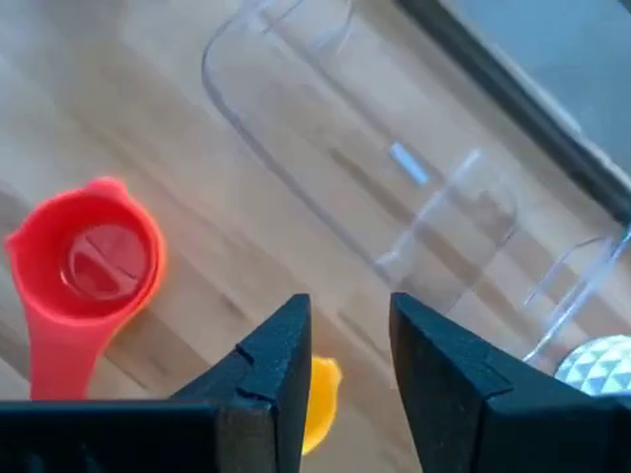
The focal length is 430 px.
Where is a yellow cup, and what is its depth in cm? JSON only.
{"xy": [325, 380], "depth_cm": 28.8}
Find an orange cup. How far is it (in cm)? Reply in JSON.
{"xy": [86, 248], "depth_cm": 28.5}
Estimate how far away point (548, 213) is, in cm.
37.1
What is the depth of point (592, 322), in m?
0.37
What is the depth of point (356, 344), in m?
0.33
